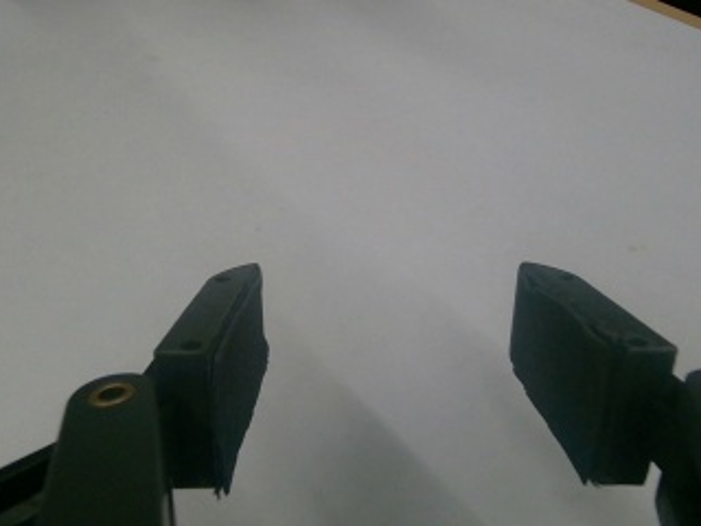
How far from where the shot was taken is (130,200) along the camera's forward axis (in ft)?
0.58

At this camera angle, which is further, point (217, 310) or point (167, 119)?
point (167, 119)

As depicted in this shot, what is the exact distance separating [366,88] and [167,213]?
0.411 feet

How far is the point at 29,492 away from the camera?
6.1 cm

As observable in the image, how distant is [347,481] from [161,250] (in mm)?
98

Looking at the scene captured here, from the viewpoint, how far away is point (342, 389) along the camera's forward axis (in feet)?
0.46

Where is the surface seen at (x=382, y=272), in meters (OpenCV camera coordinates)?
(0.011, 0.004, 0.169)

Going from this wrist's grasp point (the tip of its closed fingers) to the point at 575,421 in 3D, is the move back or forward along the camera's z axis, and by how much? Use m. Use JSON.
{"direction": "back", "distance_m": 0.034}

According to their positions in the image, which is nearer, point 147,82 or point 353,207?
point 353,207

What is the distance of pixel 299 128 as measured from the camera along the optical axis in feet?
0.71

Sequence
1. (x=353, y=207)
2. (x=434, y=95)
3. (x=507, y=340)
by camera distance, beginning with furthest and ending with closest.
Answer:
1. (x=434, y=95)
2. (x=353, y=207)
3. (x=507, y=340)

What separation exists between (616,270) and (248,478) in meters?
0.15

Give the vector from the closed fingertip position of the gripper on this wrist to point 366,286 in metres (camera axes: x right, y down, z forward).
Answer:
(-0.002, -0.001, 0.052)

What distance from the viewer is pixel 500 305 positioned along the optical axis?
16.5cm

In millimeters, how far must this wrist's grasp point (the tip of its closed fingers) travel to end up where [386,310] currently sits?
47

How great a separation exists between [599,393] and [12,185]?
0.660 feet

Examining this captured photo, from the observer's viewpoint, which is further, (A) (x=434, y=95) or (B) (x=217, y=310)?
(A) (x=434, y=95)

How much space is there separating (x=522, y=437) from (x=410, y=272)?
2.51 inches

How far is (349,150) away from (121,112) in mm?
103

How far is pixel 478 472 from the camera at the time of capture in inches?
5.07

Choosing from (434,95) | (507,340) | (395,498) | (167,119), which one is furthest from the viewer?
(434,95)

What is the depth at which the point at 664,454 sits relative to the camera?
0.07m

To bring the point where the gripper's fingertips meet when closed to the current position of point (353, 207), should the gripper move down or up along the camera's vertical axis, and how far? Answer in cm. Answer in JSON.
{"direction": "up", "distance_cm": 3.1}

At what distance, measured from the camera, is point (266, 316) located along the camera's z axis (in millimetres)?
152

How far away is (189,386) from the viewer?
0.07 meters

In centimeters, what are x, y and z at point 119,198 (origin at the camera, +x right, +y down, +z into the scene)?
(-8.7, -2.4, 17.8)

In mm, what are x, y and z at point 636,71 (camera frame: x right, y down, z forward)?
(175, -118, 291)
